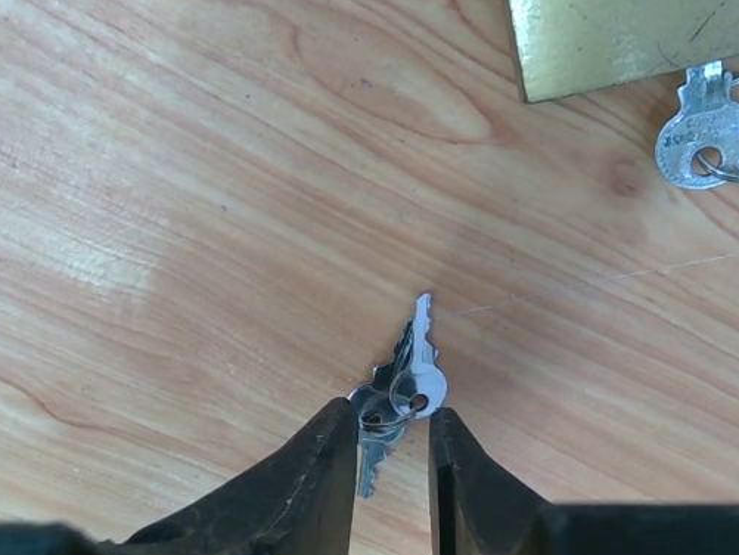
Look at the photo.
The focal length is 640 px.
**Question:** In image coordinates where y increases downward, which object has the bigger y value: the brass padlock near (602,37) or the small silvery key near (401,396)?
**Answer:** the small silvery key

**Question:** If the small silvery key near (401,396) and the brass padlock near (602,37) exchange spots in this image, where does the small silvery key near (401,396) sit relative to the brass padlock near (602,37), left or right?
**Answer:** right

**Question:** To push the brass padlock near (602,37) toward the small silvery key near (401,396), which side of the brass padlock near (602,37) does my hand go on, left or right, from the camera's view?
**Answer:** right

